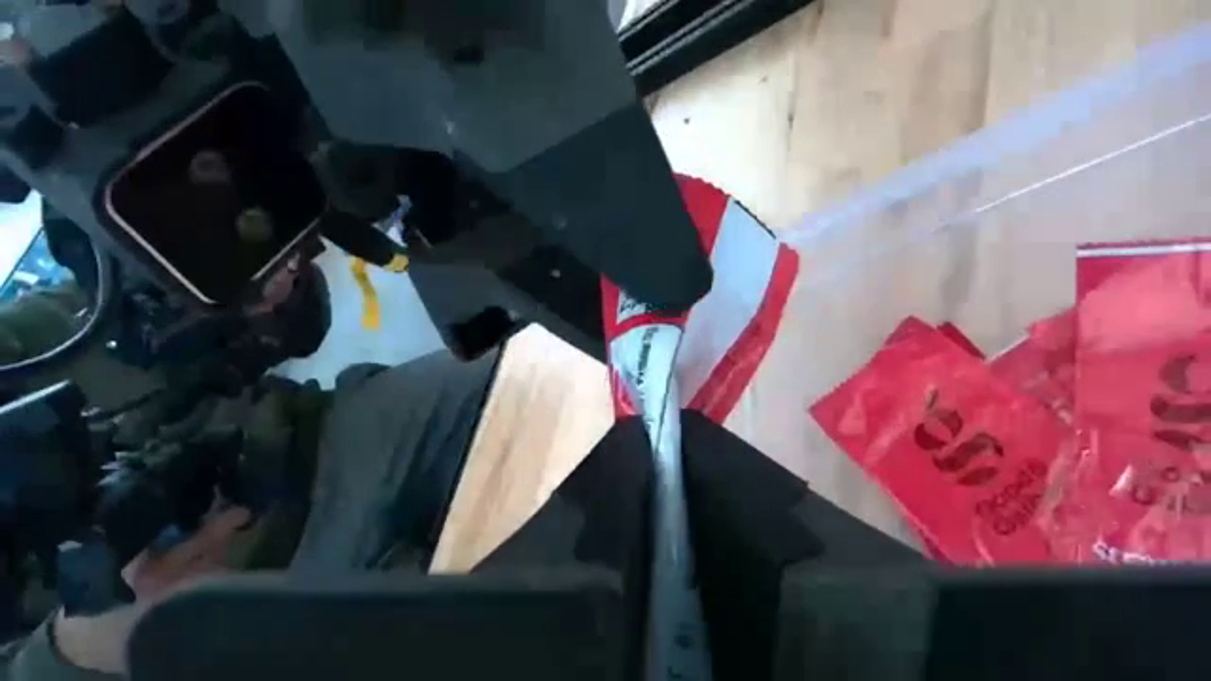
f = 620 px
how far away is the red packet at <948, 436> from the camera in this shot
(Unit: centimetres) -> The red packet at <948, 436> sits about 17.9 centimetres away.
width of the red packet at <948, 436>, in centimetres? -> Roughly 4.6 centimetres.
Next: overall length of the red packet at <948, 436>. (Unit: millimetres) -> Roughly 67 millimetres.
